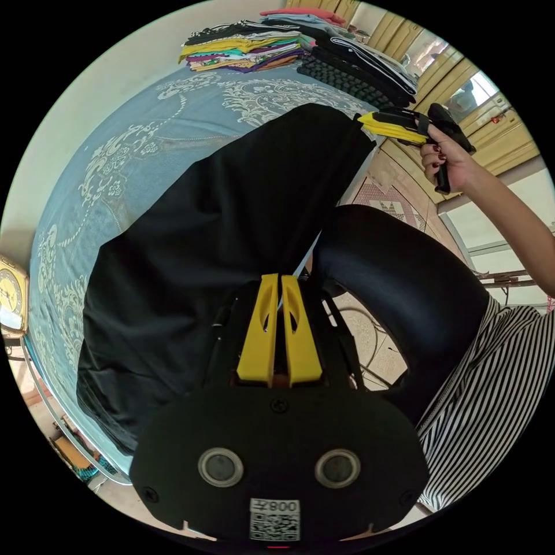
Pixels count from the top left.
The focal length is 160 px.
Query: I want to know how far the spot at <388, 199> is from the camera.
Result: 38.0in.
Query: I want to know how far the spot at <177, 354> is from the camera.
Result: 8.1in.
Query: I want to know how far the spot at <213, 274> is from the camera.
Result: 8.7in.
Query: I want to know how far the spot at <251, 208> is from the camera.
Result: 9.3in.
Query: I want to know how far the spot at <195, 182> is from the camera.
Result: 9.0in.
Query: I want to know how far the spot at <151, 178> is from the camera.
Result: 8.9in.
